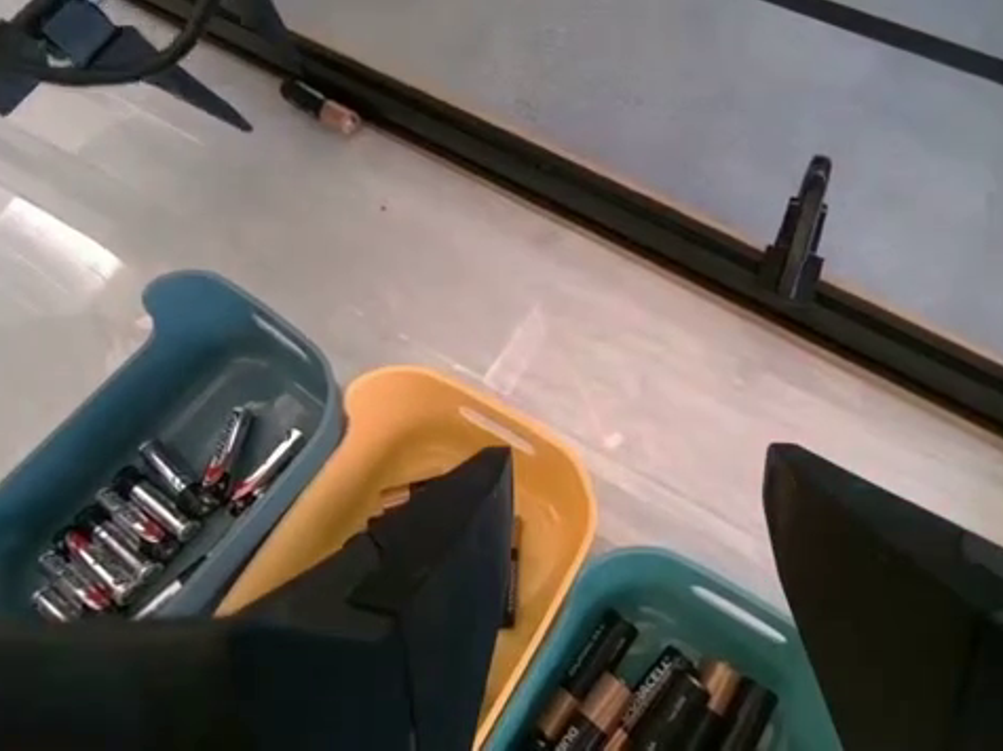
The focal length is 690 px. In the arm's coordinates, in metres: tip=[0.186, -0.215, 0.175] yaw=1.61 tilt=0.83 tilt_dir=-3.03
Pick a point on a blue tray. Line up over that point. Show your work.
Blue tray: pixel (224, 357)
Spot straight below the gripper: (638, 614)
Offset right in the picture ≈ -0.182 m
Offset up in the picture ≈ 0.109 m
Picture right, in the arm's axes = (cos(yaw), sin(yaw)) = (cos(1.61), sin(1.61)) = (-0.039, 0.999)
Picture up, in the arm's axes = (-sin(yaw), cos(yaw)) = (-0.999, -0.039)
Move = offset right × picture right + offset up × picture up = -0.182 × (-0.039, 0.999) + 0.109 × (-0.999, -0.039) = (-0.102, -0.186) m
Goal = tip + move = (0.186, -0.215) + (-0.102, -0.186) = (0.084, -0.401) m
Distance to move = √((-0.102)² + (-0.186)²) = 0.212 m
Lined up before the move (within 0.02 m)? 0.212 ≥ 0.02, so no
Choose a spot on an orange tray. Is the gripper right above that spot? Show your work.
Orange tray: pixel (421, 420)
Spot straight below the gripper: (638, 614)
Offset right in the picture ≈ -0.083 m
Offset up in the picture ≈ 0.071 m
Picture right, in the arm's axes = (cos(yaw), sin(yaw)) = (cos(1.61), sin(1.61)) = (-0.039, 0.999)
Picture up, in the arm's axes = (-sin(yaw), cos(yaw)) = (-0.999, -0.039)
Move = offset right × picture right + offset up × picture up = -0.083 × (-0.039, 0.999) + 0.071 × (-0.999, -0.039) = (-0.068, -0.086) m
Goal = tip + move = (0.186, -0.215) + (-0.068, -0.086) = (0.118, -0.301) m
Distance to move = √((-0.068)² + (-0.086)²) = 0.110 m
Lined up (within 0.02 m)? 0.110 ≥ 0.02, so no
